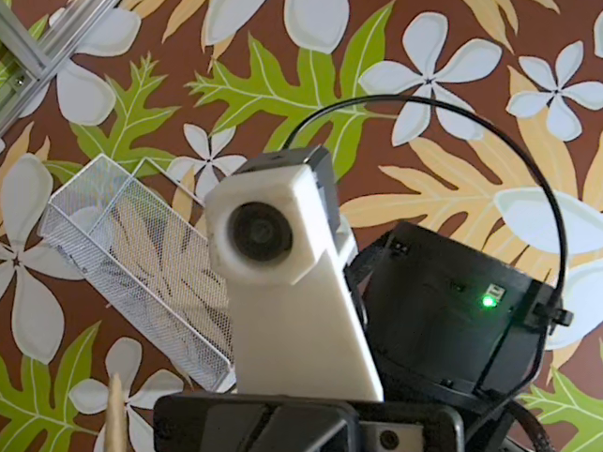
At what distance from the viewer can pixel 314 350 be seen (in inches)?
8.93

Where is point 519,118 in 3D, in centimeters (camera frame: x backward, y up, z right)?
(-78.8, 10.4, 21.8)

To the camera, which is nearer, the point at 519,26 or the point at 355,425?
the point at 355,425

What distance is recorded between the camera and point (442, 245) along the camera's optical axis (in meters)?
0.296

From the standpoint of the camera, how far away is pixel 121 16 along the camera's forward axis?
820 mm

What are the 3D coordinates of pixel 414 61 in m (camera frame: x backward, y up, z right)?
(-0.800, 0.172, 0.115)

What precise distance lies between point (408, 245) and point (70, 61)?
64.8 centimetres

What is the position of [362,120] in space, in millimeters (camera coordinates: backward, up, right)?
(-788, 111, 59)

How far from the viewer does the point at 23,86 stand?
0.785 metres

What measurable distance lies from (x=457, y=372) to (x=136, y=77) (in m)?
0.627

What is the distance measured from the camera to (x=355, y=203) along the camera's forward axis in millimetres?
771

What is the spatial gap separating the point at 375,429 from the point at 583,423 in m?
0.585

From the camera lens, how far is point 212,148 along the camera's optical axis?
2.574ft

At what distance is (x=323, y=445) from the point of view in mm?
196

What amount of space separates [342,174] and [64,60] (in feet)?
1.267

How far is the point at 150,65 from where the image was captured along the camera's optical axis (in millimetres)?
807

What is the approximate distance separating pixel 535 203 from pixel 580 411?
20.6cm

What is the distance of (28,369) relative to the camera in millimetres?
735

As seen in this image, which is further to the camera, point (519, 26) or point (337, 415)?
point (519, 26)

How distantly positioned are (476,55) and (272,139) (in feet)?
0.765

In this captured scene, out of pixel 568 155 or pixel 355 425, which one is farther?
pixel 568 155
